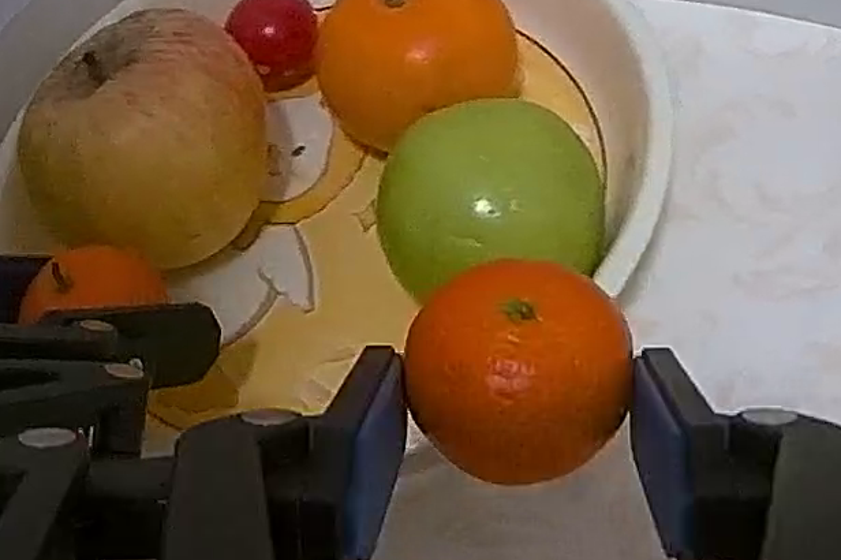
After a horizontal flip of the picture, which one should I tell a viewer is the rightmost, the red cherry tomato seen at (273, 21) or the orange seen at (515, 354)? the red cherry tomato
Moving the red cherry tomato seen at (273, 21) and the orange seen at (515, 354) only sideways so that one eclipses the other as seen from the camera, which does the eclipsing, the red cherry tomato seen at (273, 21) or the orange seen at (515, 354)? the orange
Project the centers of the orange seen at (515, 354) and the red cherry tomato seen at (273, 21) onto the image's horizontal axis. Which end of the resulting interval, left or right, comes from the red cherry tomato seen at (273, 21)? left
